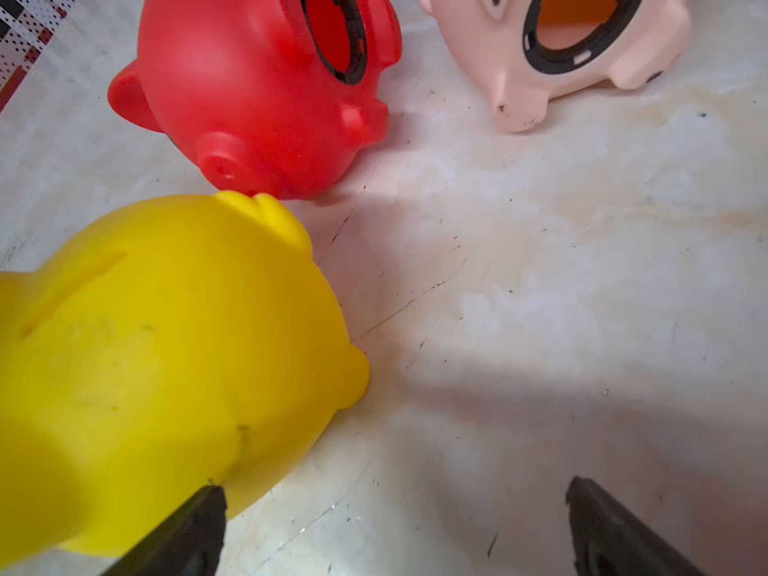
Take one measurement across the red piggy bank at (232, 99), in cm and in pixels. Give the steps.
Real span ≈ 12.1 cm
Opposite edges: (108, 99), (377, 99)
Span in the image = 377 − 108 = 269 px
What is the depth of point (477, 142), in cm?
18.9
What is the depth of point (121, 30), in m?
0.383
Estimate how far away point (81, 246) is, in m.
0.100
